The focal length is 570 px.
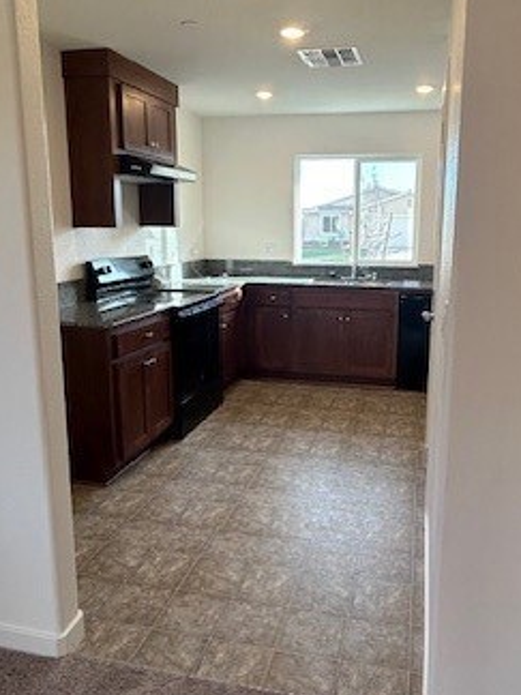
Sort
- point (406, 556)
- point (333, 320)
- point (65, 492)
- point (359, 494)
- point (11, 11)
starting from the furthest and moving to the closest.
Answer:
point (333, 320) → point (359, 494) → point (406, 556) → point (65, 492) → point (11, 11)

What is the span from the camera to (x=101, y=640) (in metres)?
2.17

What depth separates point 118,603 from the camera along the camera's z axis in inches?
93.1

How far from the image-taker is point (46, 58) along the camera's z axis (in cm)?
346

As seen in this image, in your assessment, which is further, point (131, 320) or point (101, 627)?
point (131, 320)

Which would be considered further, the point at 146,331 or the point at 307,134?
the point at 307,134

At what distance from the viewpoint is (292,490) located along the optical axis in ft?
10.8

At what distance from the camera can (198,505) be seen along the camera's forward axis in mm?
3123

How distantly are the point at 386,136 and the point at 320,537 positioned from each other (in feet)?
13.2

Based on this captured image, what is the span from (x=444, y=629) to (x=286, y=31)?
2980 mm

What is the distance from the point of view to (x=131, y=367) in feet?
11.1

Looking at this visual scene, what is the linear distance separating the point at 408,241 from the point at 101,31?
3336mm

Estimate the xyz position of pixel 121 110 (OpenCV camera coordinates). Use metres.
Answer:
(-0.88, -1.54, 3.68)

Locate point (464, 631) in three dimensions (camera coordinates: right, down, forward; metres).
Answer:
(0.60, 0.82, 1.64)

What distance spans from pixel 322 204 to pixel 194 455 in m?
3.05

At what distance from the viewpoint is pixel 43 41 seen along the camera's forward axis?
3.36m

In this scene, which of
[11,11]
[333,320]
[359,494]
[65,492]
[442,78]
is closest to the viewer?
[11,11]

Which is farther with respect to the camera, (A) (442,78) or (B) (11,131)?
(A) (442,78)

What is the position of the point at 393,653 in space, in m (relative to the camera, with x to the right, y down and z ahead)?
(0.48, 1.09, 2.04)

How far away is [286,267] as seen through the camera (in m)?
5.83

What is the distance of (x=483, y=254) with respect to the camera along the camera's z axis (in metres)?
1.42

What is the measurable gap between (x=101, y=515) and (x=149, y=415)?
29.7 inches

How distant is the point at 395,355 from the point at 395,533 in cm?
243
